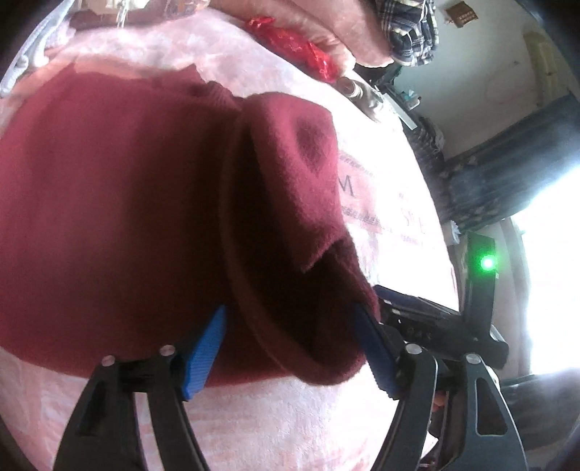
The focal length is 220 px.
The spot at 344,107 or the maroon sweater at 120,217: which one is nearer the camera?
the maroon sweater at 120,217

I need to know which is nearer the camera, the spot at 411,104 or the spot at 321,410.
the spot at 321,410

What's the camera's distance to the spot at 157,136, in m?
0.143 meters

How far does the spot at 402,82 lie from the point of view of this shot, in m?
1.242 meters

what is distance of the spot at 393,320 to the camera
(in m)
0.147 meters

Guess how far the spot at 199,312 is from the lens. (in m)
0.136 meters

